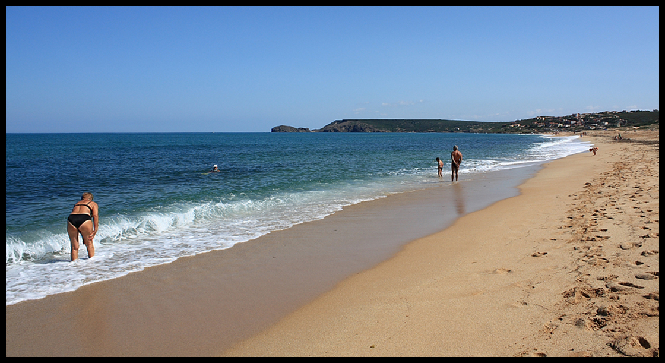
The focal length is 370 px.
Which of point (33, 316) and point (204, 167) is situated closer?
point (33, 316)

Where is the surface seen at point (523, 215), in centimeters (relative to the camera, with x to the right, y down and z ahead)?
(446, 79, 855)

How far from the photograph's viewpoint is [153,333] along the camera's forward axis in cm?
395

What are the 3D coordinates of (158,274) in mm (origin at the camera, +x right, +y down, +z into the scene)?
(-2748, 1470, 5793)

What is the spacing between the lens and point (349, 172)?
2159cm

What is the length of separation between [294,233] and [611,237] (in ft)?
18.6

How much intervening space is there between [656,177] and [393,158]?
23314 mm

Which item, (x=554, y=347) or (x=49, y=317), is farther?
(x=49, y=317)

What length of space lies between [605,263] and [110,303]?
20.7 ft

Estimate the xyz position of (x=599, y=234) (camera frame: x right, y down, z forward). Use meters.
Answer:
(4.28, 0.85, 5.89)

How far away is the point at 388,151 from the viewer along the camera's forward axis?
47.8 meters

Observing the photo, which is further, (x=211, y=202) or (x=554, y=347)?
(x=211, y=202)

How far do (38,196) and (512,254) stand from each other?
16.1m

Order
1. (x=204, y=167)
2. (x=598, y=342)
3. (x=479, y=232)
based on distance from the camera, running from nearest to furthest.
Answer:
1. (x=598, y=342)
2. (x=479, y=232)
3. (x=204, y=167)

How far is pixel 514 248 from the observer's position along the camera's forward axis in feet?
19.5

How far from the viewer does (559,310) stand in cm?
360

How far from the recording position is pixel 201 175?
20641mm

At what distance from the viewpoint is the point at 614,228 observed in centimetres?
605

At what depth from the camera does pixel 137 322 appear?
4.22 metres

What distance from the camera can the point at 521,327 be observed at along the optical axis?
341 cm

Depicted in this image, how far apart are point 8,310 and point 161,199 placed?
8.52 metres

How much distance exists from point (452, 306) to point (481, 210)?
6.40 metres

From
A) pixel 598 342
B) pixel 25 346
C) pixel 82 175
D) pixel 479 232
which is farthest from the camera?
pixel 82 175
